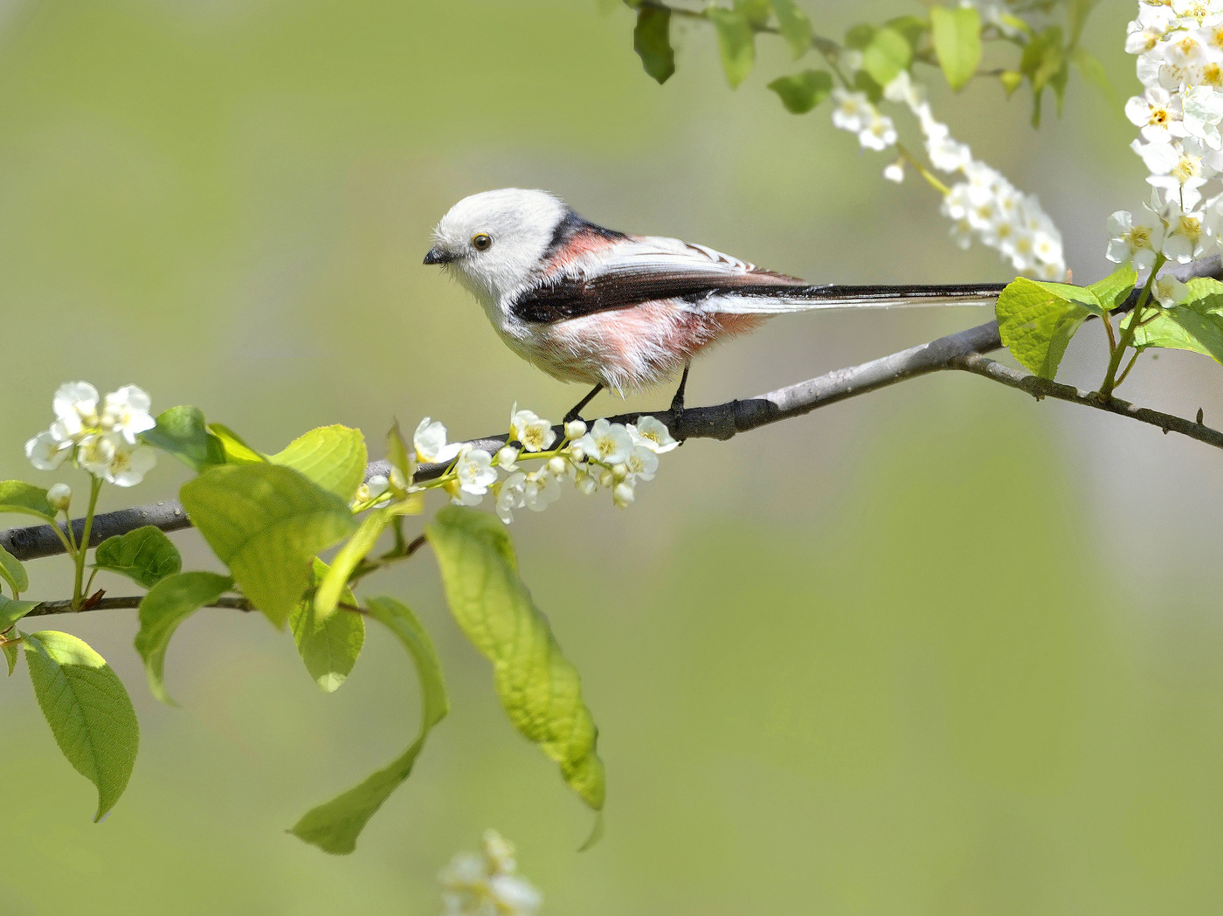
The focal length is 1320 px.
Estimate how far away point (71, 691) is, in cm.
32.3
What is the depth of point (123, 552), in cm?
32.7
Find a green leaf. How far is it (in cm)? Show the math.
Location: (517, 643)
Edges: (446, 506), (601, 808)
Span in the image = √((601 − 446)² + (808 − 506)²) = 339 px
Real span ≈ 7.1 cm
Distance from the camera = focal length × real span ÷ span in the image = 1320 × 7.1 ÷ 339 = 27.6 cm
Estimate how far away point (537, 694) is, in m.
0.278
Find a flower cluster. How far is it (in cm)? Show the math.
Location: (552, 454)
Edges: (366, 485), (676, 444)
Span in the image = √((676 − 366)² + (485 − 444)²) = 313 px
Real span ≈ 8.1 cm
Distance from the camera = focal length × real span ÷ span in the image = 1320 × 8.1 ÷ 313 = 34.2 cm
